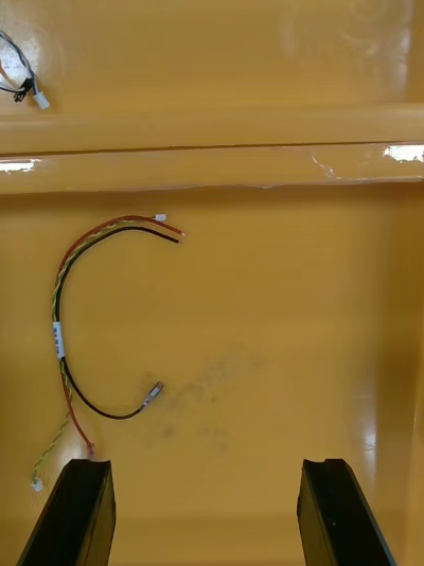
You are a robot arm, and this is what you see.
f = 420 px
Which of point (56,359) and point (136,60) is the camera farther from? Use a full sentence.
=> Of point (56,359) and point (136,60), the one farther from the camera is point (56,359).
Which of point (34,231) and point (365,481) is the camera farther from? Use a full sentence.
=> Of point (34,231) and point (365,481), the one farther from the camera is point (365,481).
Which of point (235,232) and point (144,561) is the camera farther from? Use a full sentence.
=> Of point (235,232) and point (144,561), the one farther from the camera is point (144,561).
